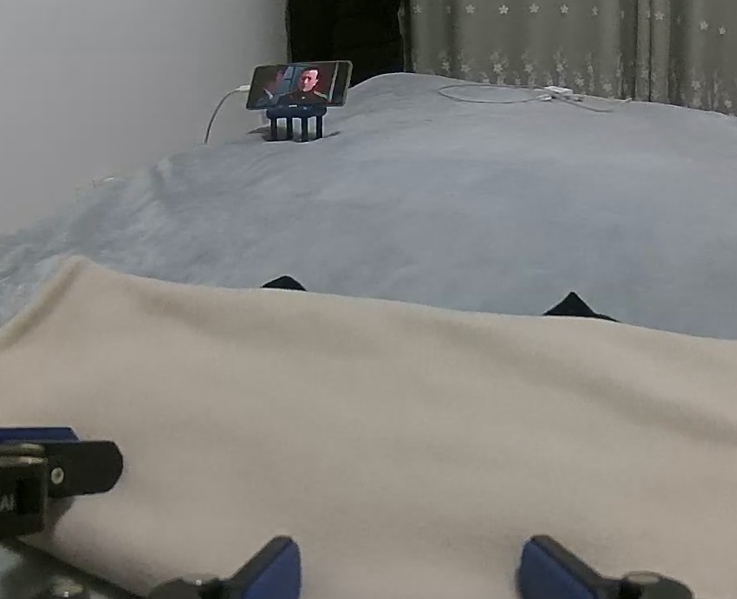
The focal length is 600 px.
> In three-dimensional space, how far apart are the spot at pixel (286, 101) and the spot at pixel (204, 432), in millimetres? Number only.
777
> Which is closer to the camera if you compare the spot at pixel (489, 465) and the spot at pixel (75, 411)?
spot at pixel (489, 465)
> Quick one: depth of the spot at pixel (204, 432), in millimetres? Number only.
207
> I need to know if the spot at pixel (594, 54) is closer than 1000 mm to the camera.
Nope.
